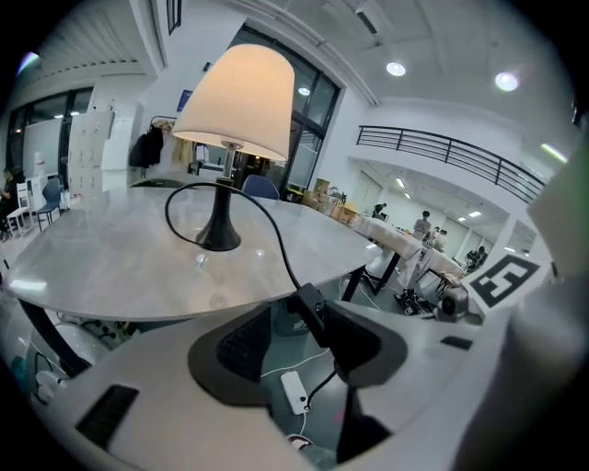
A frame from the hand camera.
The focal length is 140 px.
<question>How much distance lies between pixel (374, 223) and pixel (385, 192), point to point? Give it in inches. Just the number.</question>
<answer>195.3</answer>
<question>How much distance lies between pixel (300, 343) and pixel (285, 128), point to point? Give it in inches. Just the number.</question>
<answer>41.3</answer>
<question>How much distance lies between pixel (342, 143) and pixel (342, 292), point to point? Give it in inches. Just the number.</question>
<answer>181.9</answer>
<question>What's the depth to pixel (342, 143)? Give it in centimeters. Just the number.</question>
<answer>400.8</answer>
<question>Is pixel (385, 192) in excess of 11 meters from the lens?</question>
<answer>No</answer>
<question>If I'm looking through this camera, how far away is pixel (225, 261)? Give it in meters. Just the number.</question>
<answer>0.233</answer>
